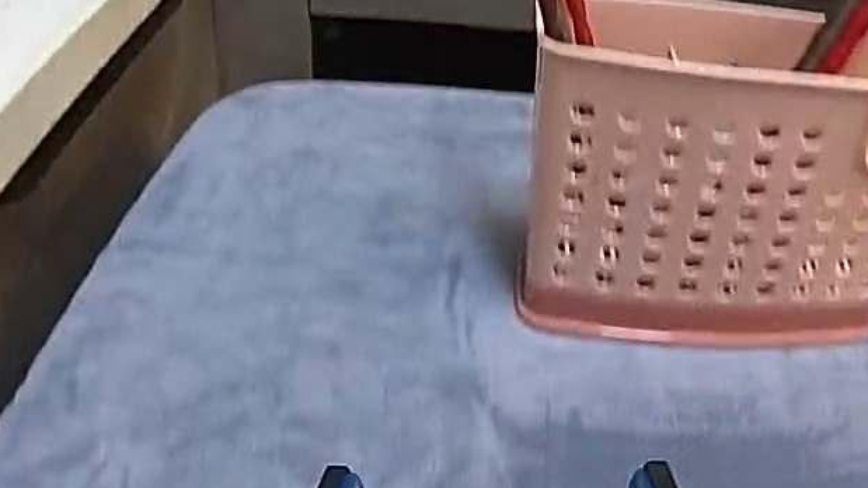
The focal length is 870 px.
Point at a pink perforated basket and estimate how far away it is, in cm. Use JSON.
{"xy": [713, 194], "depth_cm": 35.0}
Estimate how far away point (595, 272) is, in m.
0.38
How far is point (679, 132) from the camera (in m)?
0.33
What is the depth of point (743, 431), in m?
0.36
